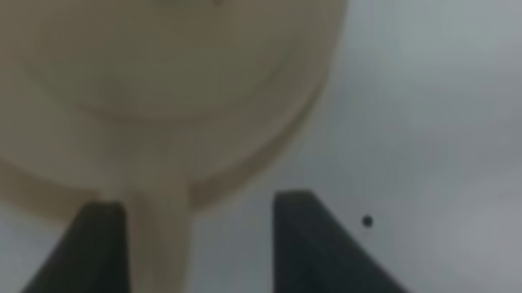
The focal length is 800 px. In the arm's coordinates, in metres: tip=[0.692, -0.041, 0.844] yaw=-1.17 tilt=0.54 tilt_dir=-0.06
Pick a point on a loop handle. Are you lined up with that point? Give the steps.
Loop handle: at (160, 239)
Where the gripper would land: (80, 178)
Error right in the picture ≈ 0.021 m
Error up in the picture ≈ -0.015 m
Picture right, in the arm's axes = (cos(yaw), sin(yaw)) = (cos(-1.17), sin(-1.17)) = (0.390, -0.921)
Picture up, in the arm's axes = (-sin(yaw), cos(yaw)) = (0.921, 0.390)
Move = error right × picture right + error up × picture up = 0.021 × (0.390, -0.921) + (-0.015) × (0.921, 0.390) = (-0.006, -0.025) m
Goal = tip + move = (0.692, -0.041) + (-0.006, -0.025) = (0.686, -0.066) m
Distance to move = √((-0.006)² + (-0.025)²) = 0.026 m
Lined up (within 0.02 m)? 0.026 ≥ 0.02, so no
